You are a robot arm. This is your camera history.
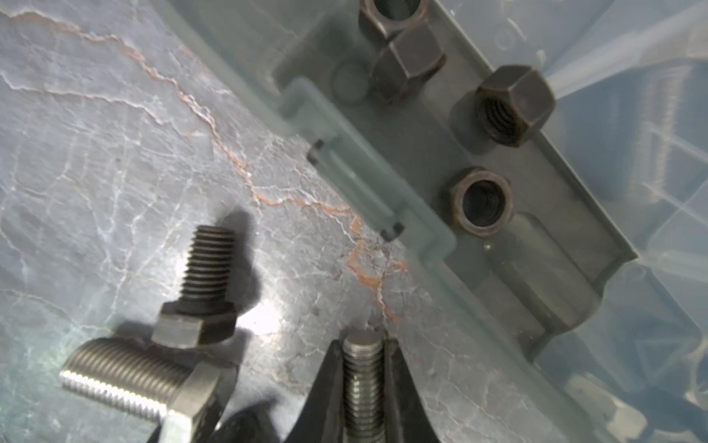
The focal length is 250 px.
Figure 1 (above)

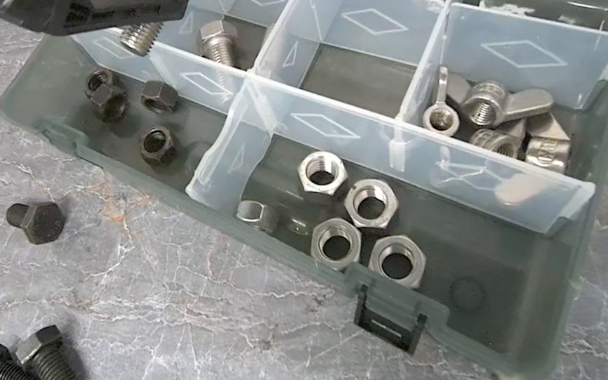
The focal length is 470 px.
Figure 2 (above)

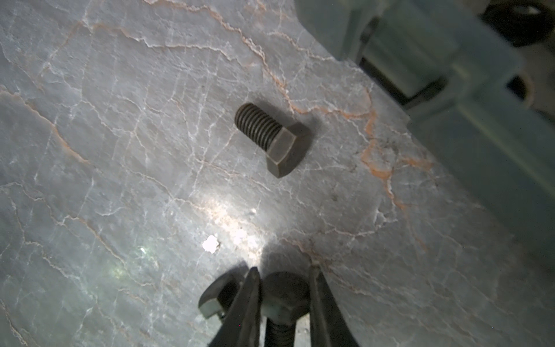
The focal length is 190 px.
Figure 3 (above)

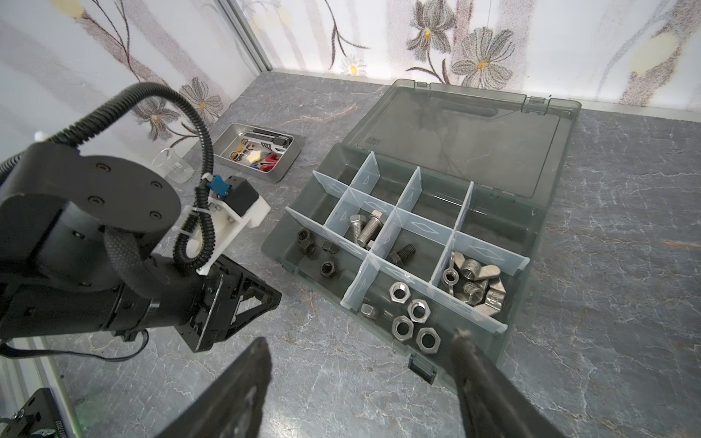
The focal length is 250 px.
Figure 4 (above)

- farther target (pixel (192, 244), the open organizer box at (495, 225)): The open organizer box at (495, 225)
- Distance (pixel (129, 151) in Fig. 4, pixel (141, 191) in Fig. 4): 56.5 centimetres
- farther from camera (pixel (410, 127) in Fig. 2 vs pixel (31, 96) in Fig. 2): Pixel (31, 96) in Fig. 2
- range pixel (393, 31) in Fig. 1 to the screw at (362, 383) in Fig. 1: 10.5 centimetres
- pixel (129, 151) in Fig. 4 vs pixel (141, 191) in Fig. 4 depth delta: 40.3 centimetres
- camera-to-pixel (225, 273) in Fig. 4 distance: 22.6 centimetres
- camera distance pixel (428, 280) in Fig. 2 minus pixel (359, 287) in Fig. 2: 3.7 centimetres
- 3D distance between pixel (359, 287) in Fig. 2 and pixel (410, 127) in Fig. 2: 6.5 centimetres
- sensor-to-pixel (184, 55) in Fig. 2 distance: 23.9 centimetres
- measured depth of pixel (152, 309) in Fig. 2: 25.3 centimetres
